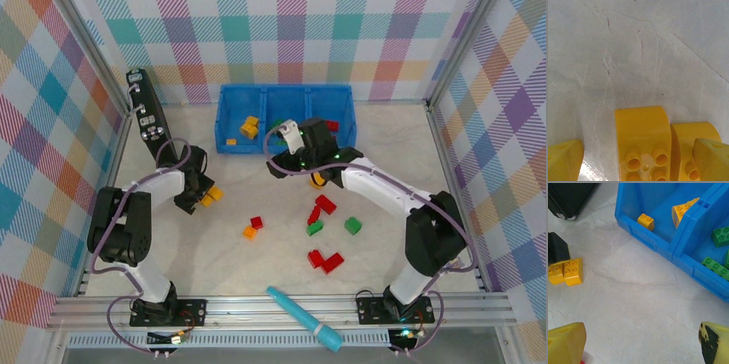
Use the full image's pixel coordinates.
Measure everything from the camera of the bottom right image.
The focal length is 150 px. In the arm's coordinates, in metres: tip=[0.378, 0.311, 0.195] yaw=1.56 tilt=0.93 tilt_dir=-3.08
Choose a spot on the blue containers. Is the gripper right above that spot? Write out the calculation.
Blue containers: pixel (645, 232)
Where the gripper would land: (652, 341)
Offset right in the picture: about -0.002 m
Offset up in the picture: about 0.187 m
Picture right, in the arm's axes = (cos(yaw), sin(yaw)) = (cos(1.56), sin(1.56)) = (0.011, 1.000)
Picture up, in the arm's axes = (-sin(yaw), cos(yaw)) = (-1.000, 0.011)
Move = offset right * picture right + offset up * picture up = -0.002 * (0.011, 1.000) + 0.187 * (-1.000, 0.011) = (-0.187, 0.000) m
New position = tip + move = (0.378, 0.311) + (-0.187, 0.000) = (0.191, 0.311) m
Distance to move = sqrt((-0.187)^2 + 0.000^2) = 0.187 m
Lined up (within 0.02 m)? 0.187 >= 0.02, so no
